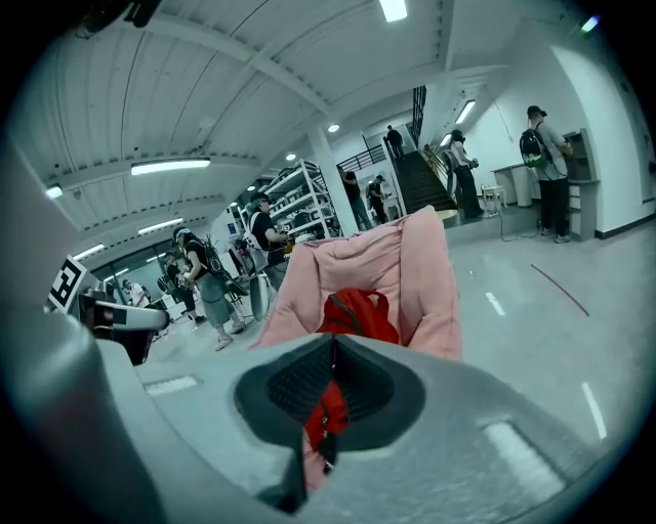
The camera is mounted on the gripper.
farther object (the spot at (380, 201) | the spot at (303, 130)):
spot at (380, 201)
viewer distance to the spot at (295, 176) (meters):
2.31
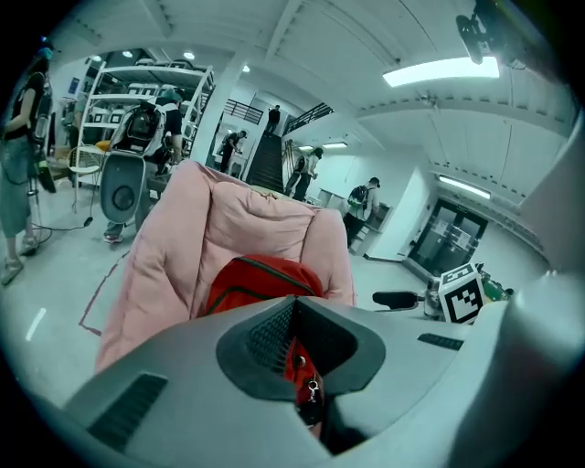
farther object (the spot at (382, 156) | the spot at (234, 159)):
spot at (234, 159)
viewer distance to the spot at (376, 250) (meters):
3.07
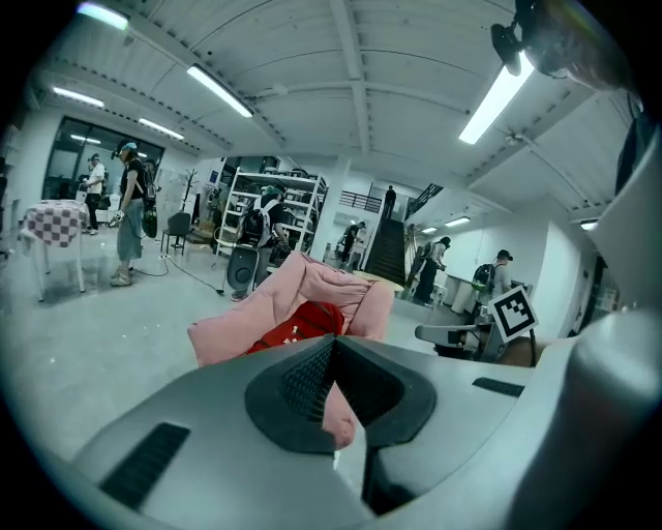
farther object (the spot at (274, 170) | the spot at (202, 287)):
spot at (274, 170)
viewer distance to the spot at (388, 235) (meters):
5.30
